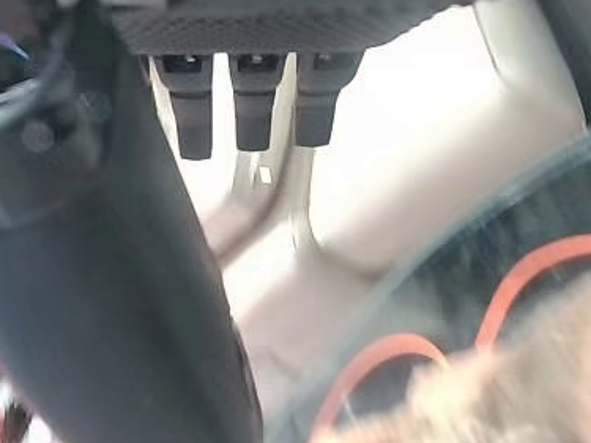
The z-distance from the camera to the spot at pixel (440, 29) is 543 millimeters.
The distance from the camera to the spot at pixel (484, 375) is 212 millimeters.
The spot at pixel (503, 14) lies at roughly 521 millimeters from the camera.
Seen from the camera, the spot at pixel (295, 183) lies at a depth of 702 millimeters.
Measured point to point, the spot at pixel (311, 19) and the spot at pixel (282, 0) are 13 millimeters apart.
